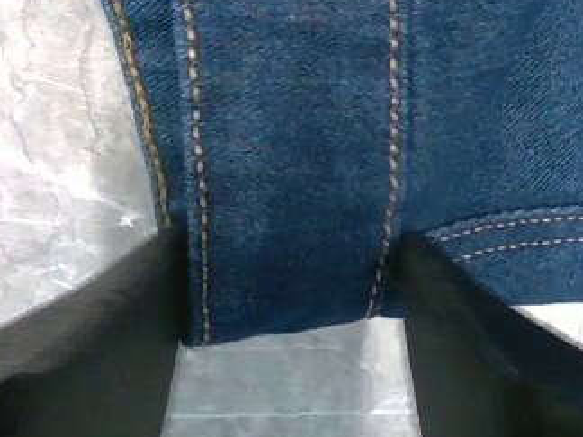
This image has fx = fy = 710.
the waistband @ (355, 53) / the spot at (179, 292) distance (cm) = 5.6
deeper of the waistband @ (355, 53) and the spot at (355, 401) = spot at (355, 401)
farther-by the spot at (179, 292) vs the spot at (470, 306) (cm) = 3.6
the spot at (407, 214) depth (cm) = 14.7
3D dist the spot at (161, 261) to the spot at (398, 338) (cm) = 8.1
